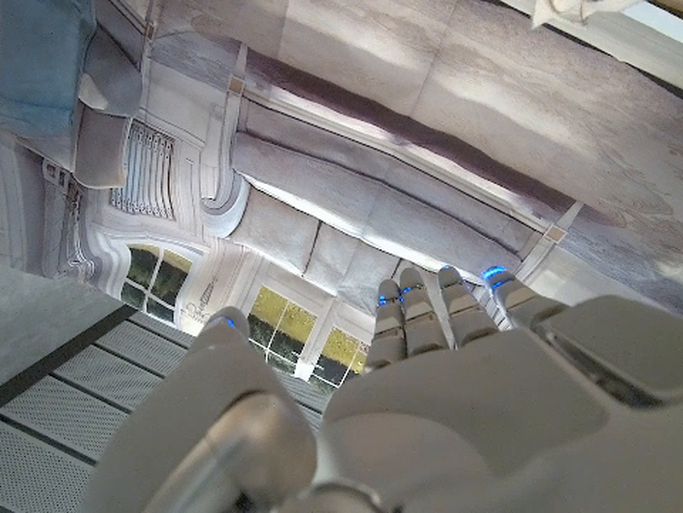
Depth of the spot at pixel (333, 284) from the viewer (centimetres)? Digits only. 73.1
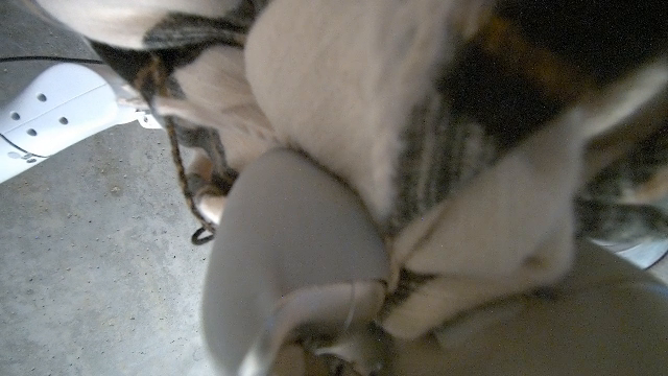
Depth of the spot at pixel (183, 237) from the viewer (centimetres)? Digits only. 72.3
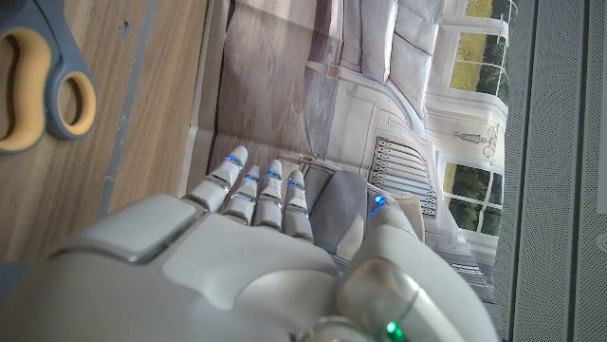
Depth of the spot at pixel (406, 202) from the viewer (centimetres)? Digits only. 48.0
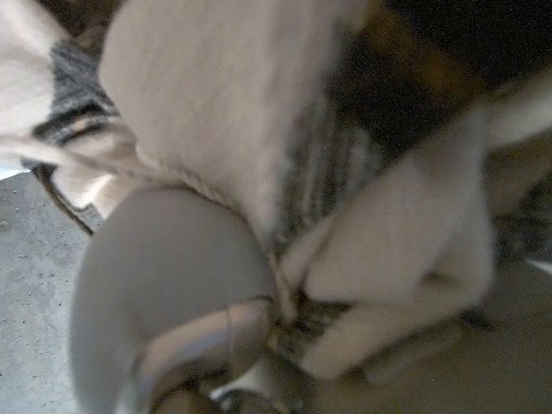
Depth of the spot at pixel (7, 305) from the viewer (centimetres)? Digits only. 56.2
